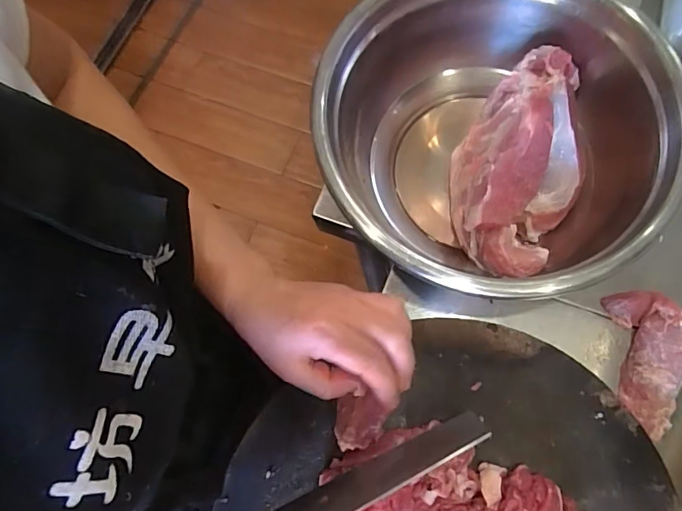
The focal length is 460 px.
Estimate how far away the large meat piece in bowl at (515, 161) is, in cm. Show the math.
Edge pixels: (530, 51), (530, 277)
Physical size: about 19.8 cm
Size in the image = 277 - 51 = 226 px
Distance from the camera = focal length * physical size / size in the image = 460 * 19.8 / 226 = 40.3 cm
